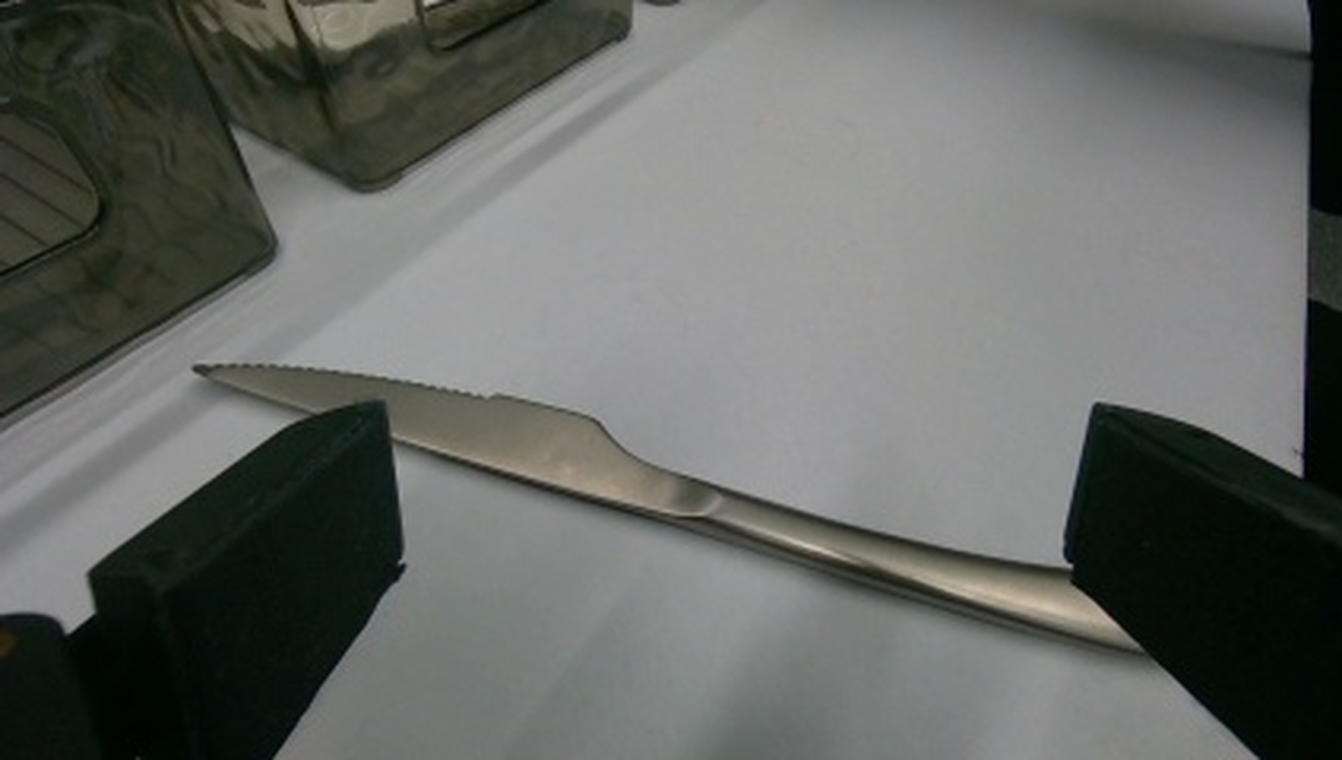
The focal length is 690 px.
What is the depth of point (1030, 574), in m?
0.145
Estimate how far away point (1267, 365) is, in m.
0.198
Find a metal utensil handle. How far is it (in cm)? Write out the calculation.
Position in the image: (1023, 593)
Endpoints: (906, 594), (918, 541)
Span in the image = √((918 − 906)² + (594 − 541)²) = 54 px
Real span ≈ 1.1 cm
Distance from the camera = focal length × real span / span in the image = 690 × 1.1 / 54 = 14.1 cm
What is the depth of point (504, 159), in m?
0.233
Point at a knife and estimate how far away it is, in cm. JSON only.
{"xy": [545, 448], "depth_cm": 16.0}
